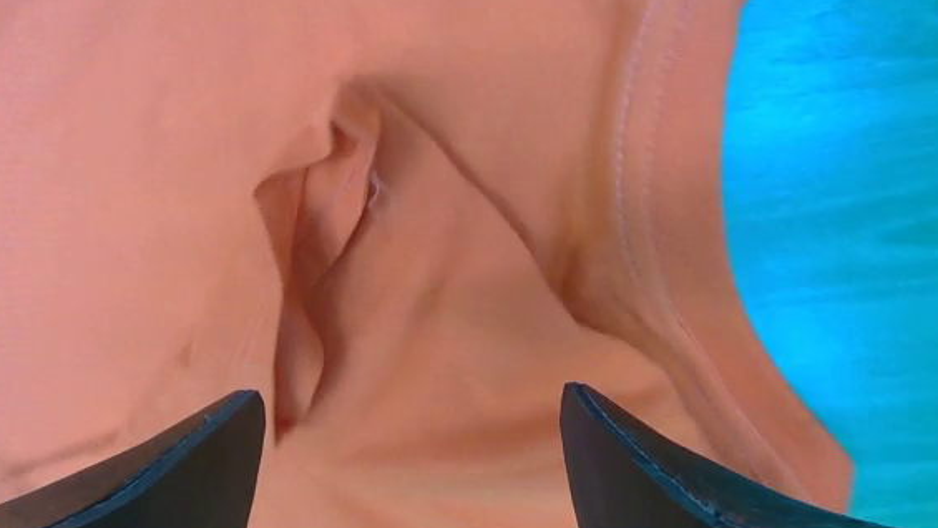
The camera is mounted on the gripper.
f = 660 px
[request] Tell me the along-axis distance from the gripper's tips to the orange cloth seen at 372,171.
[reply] Projected onto the approach axis, the distance from the fingertips to the orange cloth seen at 372,171 comes to 0.101m.
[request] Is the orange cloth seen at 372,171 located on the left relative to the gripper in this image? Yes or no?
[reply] yes
